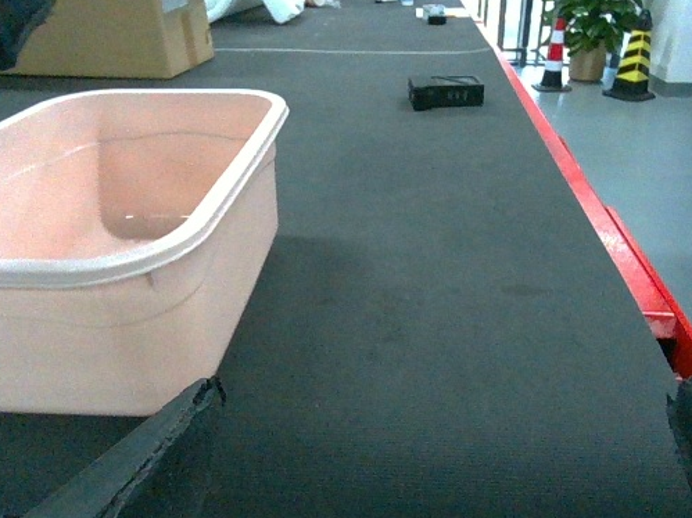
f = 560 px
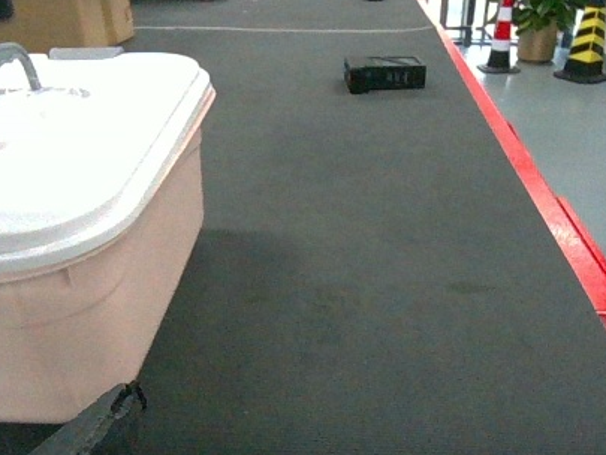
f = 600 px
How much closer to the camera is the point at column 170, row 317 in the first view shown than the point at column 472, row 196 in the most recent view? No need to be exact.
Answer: 35 centimetres
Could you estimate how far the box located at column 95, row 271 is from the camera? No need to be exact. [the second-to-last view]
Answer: 29 centimetres
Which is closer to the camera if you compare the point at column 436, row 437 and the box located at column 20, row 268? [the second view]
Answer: the box located at column 20, row 268
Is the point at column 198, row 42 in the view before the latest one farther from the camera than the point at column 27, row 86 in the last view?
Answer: yes
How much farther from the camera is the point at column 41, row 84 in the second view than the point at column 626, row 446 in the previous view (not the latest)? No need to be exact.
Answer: 13 centimetres
